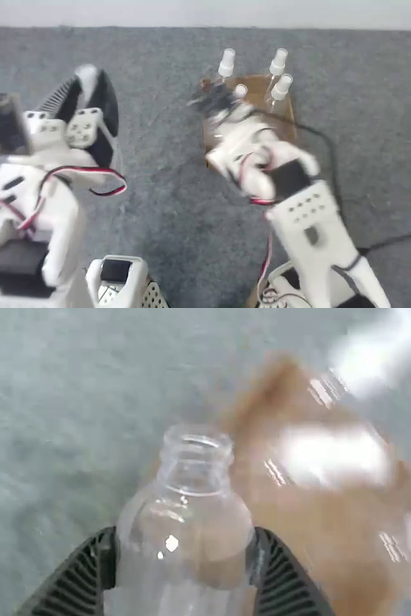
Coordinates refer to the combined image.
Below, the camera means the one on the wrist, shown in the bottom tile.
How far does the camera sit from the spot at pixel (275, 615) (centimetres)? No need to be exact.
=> Looks like 9 centimetres.
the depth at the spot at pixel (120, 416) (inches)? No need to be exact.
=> 11 inches.
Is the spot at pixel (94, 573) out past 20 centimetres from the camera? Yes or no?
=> no
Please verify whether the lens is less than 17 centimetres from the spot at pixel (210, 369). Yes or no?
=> no
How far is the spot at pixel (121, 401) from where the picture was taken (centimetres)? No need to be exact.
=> 29 centimetres, roughly.
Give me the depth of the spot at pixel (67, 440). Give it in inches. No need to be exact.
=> 11 inches.
